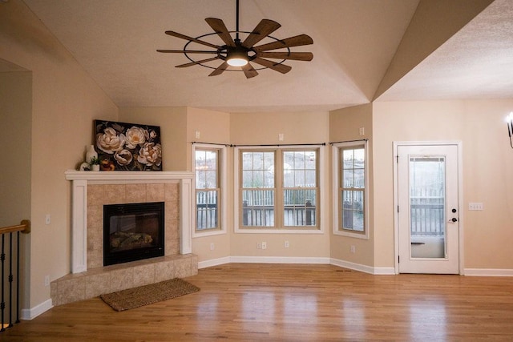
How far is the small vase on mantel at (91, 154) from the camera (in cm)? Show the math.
Edges: (90, 144), (90, 162)
True span ≈ 25.5 cm
Span in pixels = 162 - 144 = 18 px
Focal length ≈ 330 px
Depth = focal length * true span / span in pixels = 330 * 25.5 / 18 = 467.5 cm
